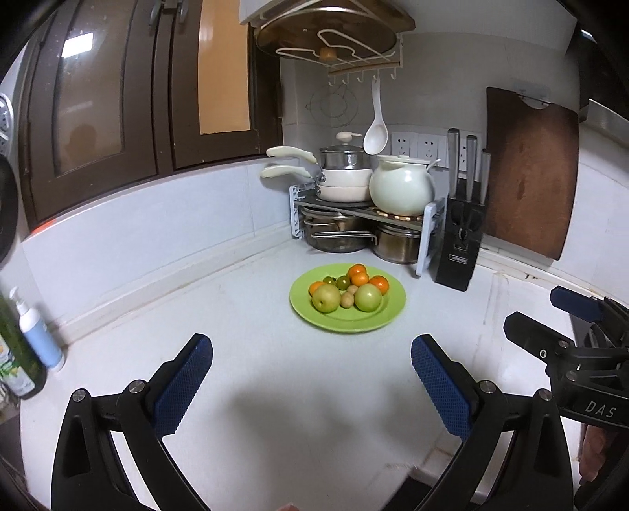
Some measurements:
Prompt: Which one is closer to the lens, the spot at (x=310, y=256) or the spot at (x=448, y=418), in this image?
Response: spot at (x=448, y=418)

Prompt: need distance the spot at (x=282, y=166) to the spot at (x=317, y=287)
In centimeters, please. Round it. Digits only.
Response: 33

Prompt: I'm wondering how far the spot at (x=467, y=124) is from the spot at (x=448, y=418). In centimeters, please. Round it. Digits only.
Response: 66

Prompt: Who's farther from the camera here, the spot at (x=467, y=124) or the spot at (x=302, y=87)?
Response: spot at (x=302, y=87)

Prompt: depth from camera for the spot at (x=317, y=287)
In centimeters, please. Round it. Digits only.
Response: 44

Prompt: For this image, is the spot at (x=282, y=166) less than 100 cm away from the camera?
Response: yes

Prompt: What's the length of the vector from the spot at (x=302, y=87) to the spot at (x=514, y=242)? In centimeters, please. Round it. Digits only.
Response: 72

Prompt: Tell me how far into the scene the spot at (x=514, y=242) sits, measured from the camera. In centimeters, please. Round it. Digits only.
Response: 45

